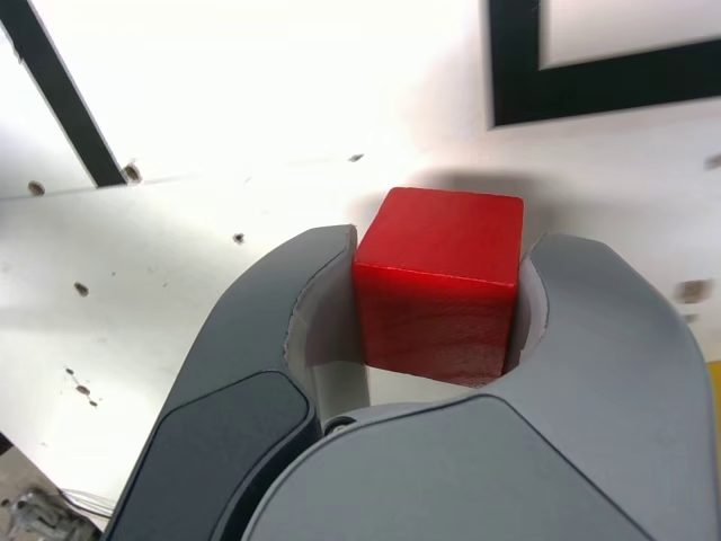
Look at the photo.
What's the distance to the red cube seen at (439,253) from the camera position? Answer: 10.7 centimeters
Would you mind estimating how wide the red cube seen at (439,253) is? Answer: 3.8 centimeters
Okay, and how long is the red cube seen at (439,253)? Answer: 5.3 centimeters
